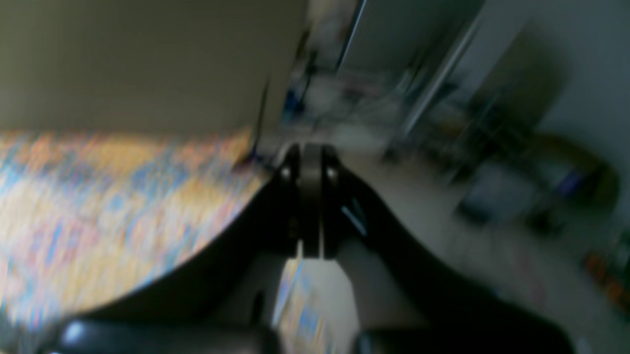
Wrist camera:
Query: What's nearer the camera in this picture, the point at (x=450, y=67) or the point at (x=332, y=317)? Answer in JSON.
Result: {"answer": "point at (x=332, y=317)"}
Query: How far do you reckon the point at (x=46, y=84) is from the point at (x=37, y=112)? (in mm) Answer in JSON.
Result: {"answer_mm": 56}
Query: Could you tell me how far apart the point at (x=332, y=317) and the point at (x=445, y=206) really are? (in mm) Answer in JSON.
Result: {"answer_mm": 486}
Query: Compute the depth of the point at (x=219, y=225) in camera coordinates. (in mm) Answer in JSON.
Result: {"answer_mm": 443}
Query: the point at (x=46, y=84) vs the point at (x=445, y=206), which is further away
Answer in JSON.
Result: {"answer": "point at (x=445, y=206)"}
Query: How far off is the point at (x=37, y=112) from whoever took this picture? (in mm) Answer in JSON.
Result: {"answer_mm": 463}
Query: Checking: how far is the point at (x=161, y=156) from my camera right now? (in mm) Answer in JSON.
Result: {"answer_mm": 520}
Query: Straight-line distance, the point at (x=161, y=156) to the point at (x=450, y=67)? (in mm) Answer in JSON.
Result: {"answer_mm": 836}
